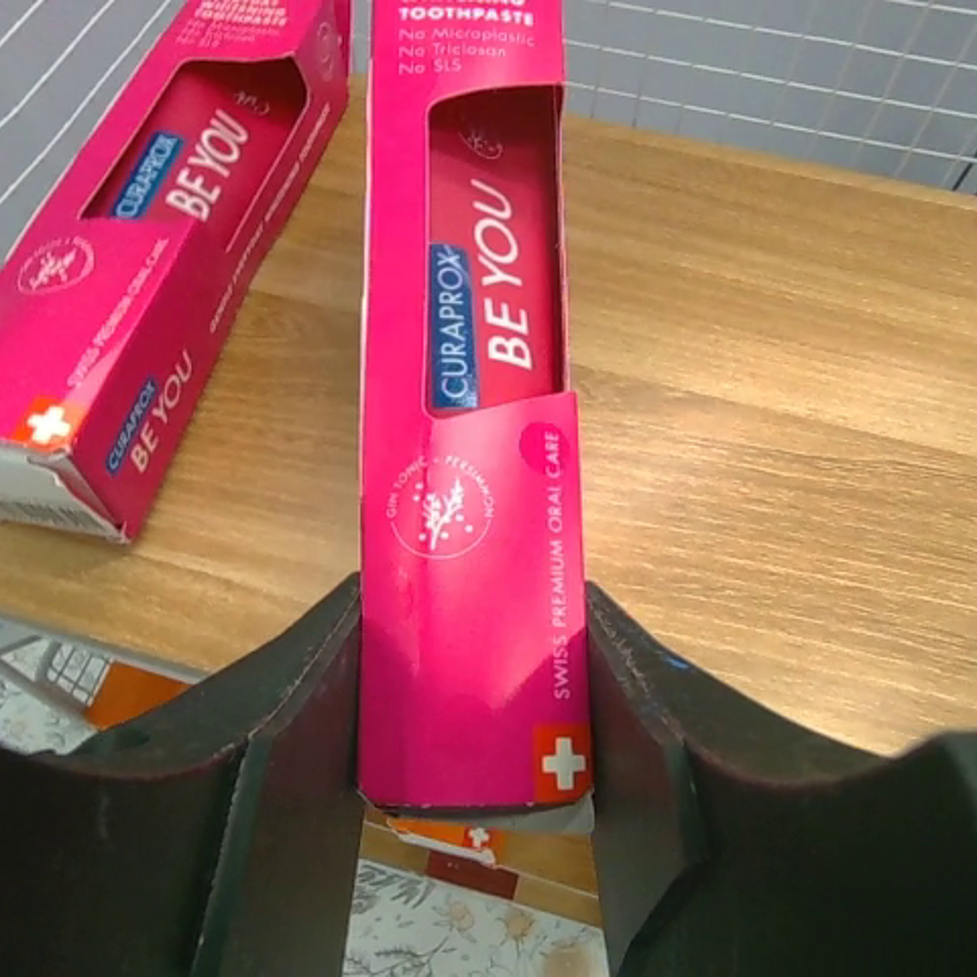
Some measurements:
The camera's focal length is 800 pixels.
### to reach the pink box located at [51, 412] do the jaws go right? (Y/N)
N

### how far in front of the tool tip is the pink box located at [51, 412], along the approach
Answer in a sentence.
The approach-axis offset between the TCP and the pink box located at [51, 412] is 1.7 centimeters.

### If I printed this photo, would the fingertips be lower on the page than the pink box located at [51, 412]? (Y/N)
Y.

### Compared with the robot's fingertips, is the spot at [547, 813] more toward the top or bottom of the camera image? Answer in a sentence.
The spot at [547, 813] is nearer the bottom of the camera image than the robot's fingertips.

